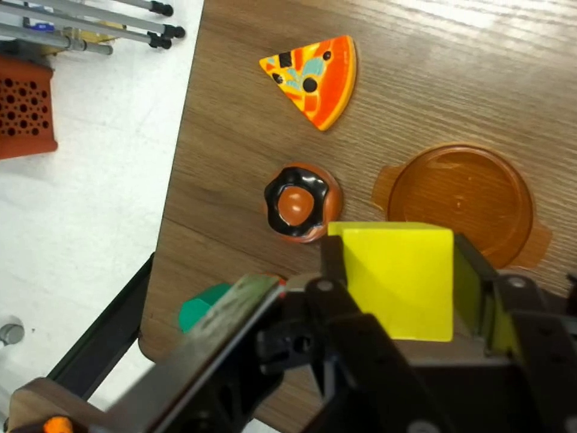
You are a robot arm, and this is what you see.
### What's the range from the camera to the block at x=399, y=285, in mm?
156

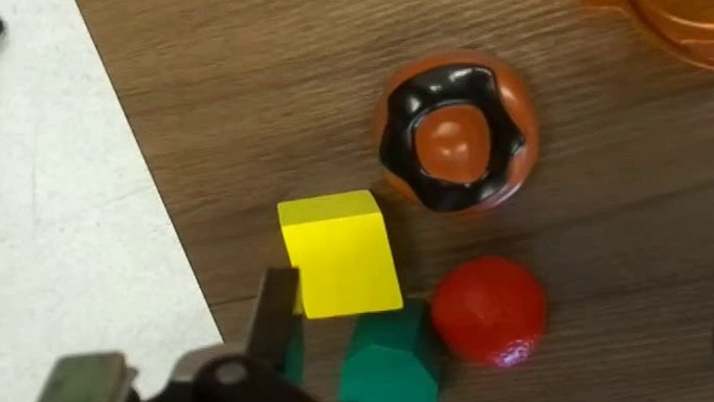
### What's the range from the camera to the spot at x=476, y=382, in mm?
325

